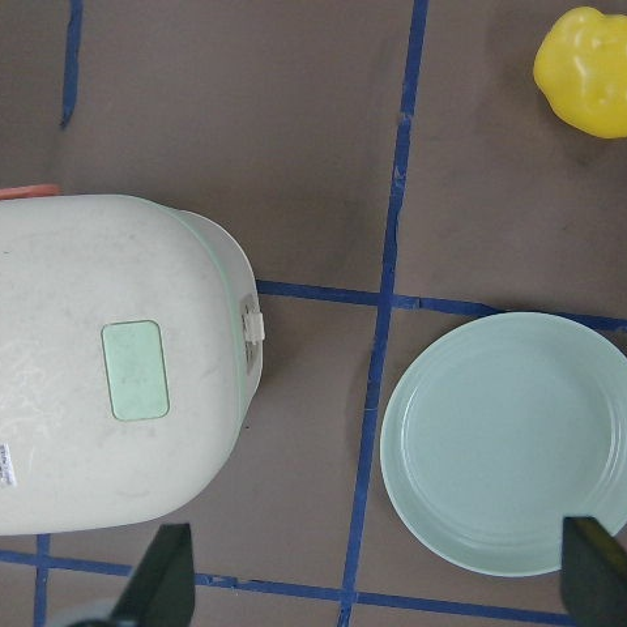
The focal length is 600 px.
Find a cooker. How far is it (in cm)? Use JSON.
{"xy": [64, 365], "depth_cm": 26.9}
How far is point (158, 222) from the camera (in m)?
0.273
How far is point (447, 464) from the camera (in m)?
0.460
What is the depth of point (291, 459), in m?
0.471
